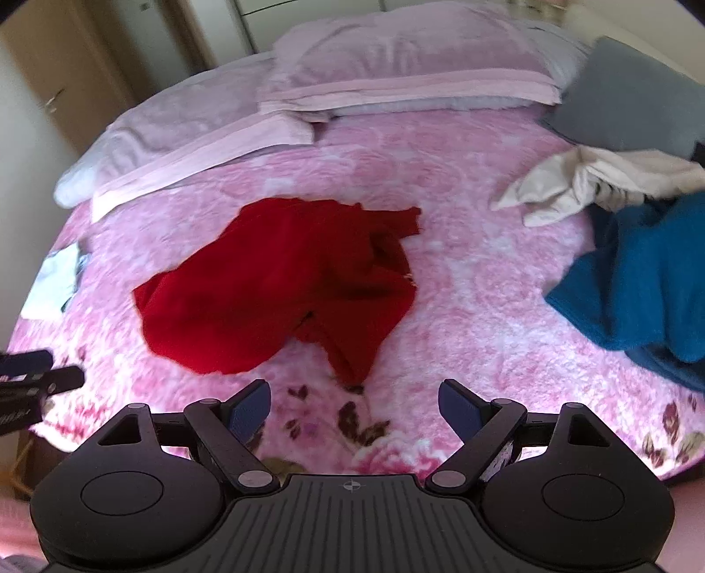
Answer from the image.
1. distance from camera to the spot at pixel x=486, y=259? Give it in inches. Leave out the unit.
18.4
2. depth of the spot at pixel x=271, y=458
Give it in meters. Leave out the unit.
0.379
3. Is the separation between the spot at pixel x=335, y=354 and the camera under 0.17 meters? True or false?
False.
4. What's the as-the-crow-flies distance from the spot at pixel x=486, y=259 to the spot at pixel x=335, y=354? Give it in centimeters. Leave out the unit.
26.6
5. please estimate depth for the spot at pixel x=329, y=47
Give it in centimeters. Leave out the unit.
62.2
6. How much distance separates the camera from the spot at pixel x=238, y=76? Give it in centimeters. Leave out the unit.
73.0
